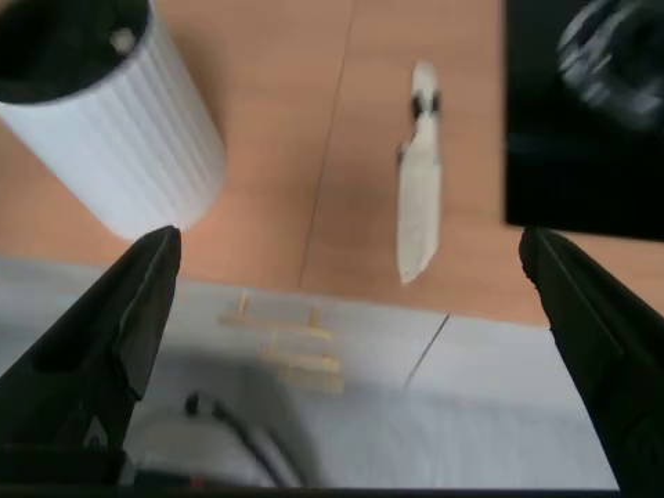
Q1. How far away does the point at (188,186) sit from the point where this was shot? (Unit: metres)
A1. about 0.419 metres

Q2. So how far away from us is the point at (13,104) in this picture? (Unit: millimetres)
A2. about 288 millimetres

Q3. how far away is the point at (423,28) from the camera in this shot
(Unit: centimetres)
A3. about 57.1 centimetres

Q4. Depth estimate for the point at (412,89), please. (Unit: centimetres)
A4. about 52.8 centimetres

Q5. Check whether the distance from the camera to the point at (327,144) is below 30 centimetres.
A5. no

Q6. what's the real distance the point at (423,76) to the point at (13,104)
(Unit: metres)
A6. about 0.398 metres

